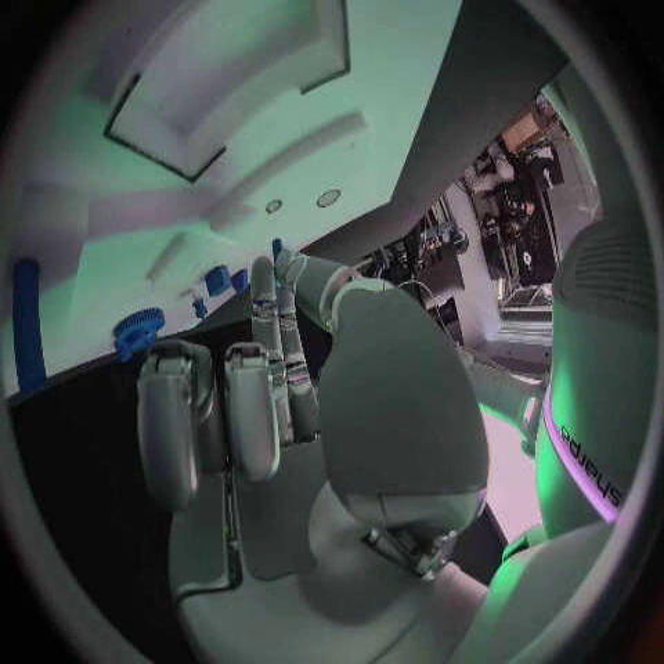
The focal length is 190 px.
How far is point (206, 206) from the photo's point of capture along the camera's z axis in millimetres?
90

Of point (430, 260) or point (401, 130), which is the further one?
point (430, 260)

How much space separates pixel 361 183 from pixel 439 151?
0.323 ft

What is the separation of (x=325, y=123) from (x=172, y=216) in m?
0.097

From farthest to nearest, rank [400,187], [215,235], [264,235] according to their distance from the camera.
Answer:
[400,187], [264,235], [215,235]

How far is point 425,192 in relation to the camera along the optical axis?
0.254 metres

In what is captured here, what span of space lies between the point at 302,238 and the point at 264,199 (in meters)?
0.105

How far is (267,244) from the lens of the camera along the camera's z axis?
176 mm

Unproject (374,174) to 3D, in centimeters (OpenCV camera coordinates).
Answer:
(4.4, -11.8, 14.9)

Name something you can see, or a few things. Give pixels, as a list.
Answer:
- long blue cylinder [25,325]

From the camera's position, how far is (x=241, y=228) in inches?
5.04

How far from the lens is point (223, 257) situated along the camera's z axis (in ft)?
0.492

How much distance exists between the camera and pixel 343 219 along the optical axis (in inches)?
8.62

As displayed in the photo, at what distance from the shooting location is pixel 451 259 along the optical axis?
1.295m

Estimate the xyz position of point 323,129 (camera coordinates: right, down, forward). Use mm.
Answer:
(-2, -89, 80)

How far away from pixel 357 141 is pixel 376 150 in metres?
0.025

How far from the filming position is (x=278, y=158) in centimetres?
8.5

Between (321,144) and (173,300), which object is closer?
(321,144)
